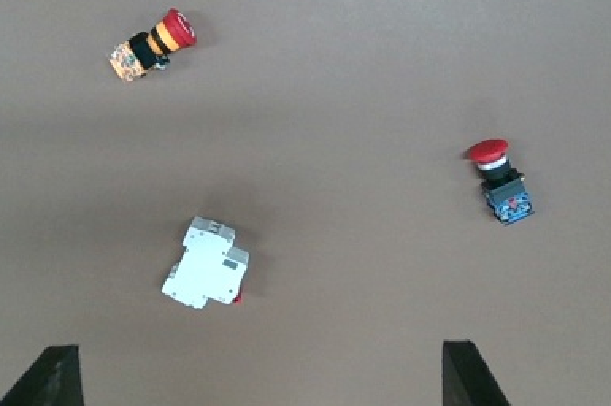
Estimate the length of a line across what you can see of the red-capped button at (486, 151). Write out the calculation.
True size ≈ 3.6 cm
Opposite edges: (472, 159), (506, 142)
Size in pixels = √((506 − 472)² + (159 − 142)²) = 38 px
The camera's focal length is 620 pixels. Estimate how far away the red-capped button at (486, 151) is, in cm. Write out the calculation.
Depth = focal length × true size ÷ size in pixels = 620 × 3.6 ÷ 38 = 58.7 cm
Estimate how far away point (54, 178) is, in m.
0.608
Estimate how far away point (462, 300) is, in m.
0.632
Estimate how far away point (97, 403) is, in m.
0.647
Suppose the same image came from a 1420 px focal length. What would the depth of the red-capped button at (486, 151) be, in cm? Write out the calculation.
Depth = focal length × true size ÷ size in pixels = 1420 × 3.6 ÷ 38 = 134.5 cm
